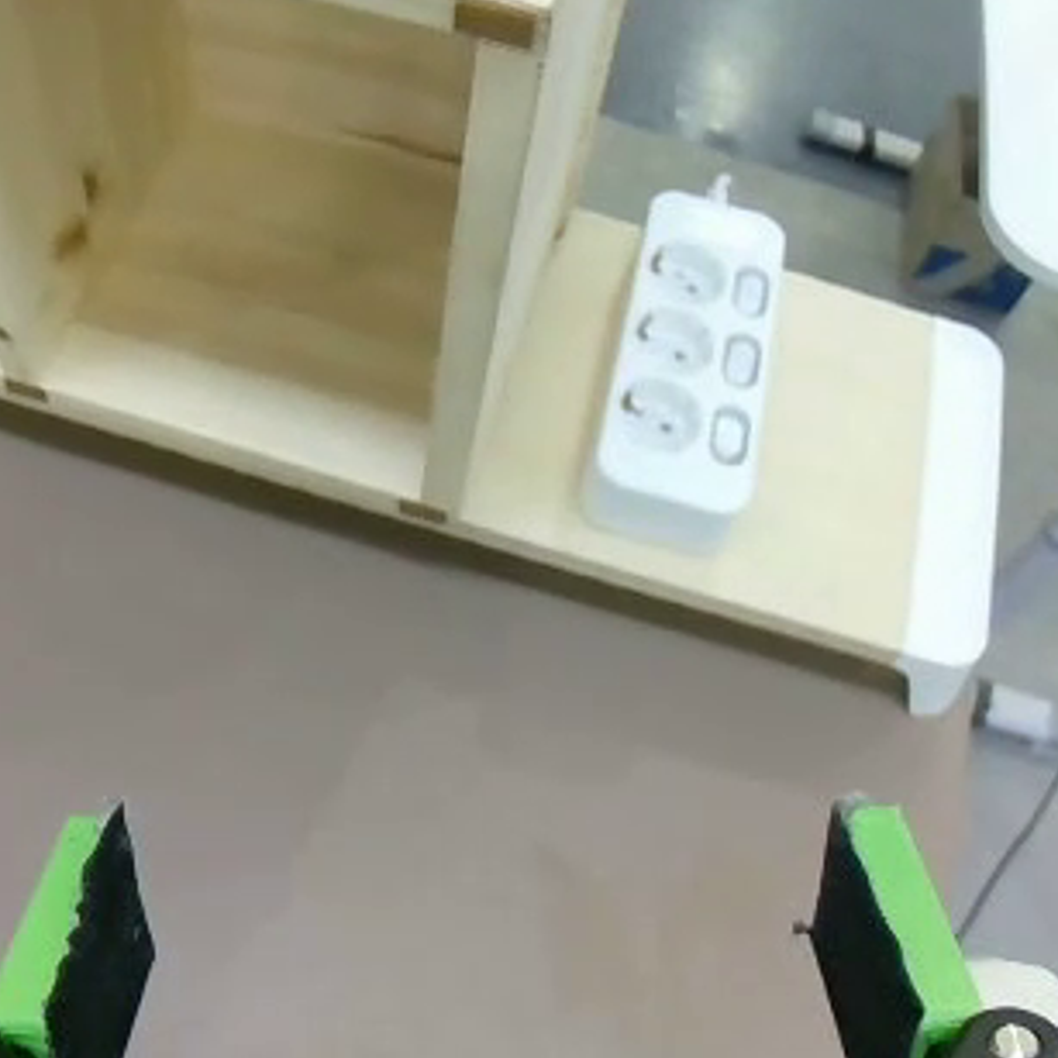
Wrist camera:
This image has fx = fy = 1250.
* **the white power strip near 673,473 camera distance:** 51.9 cm
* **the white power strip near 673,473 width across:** 7.0 cm
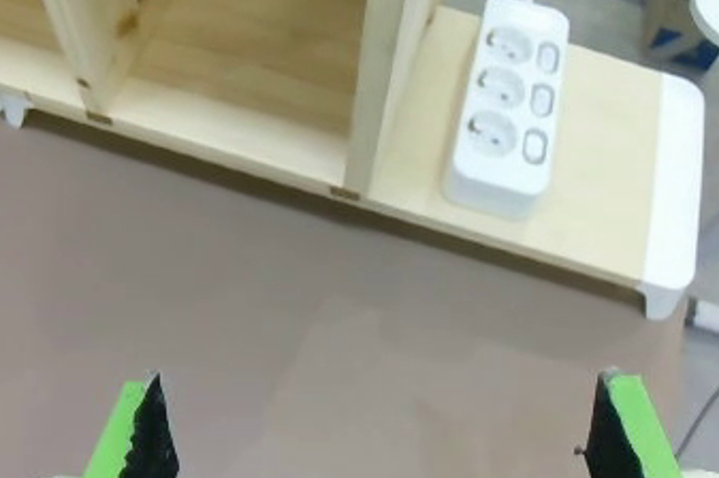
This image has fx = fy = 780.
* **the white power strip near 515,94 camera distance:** 55.5 cm
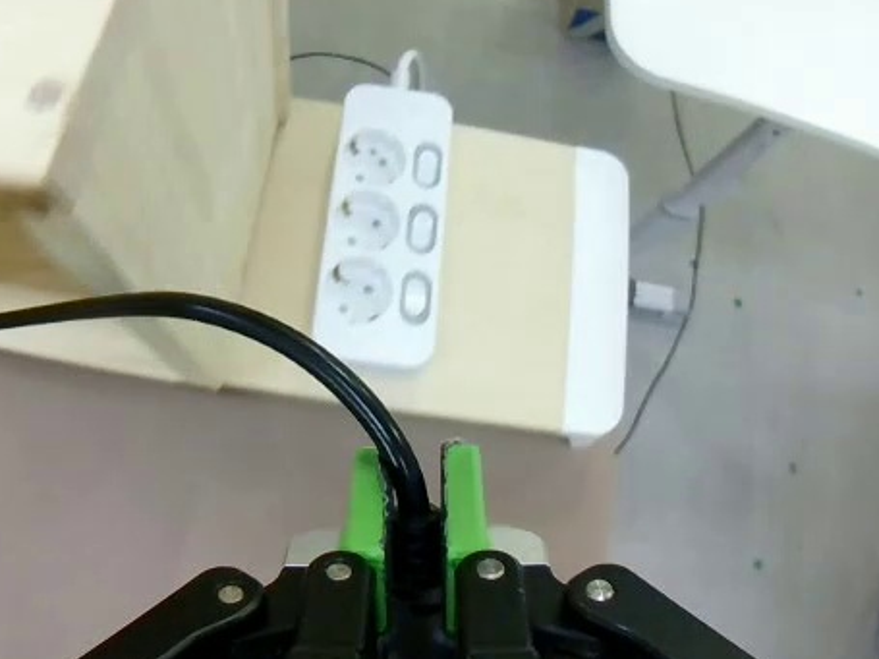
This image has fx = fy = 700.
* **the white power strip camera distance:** 39.1 cm
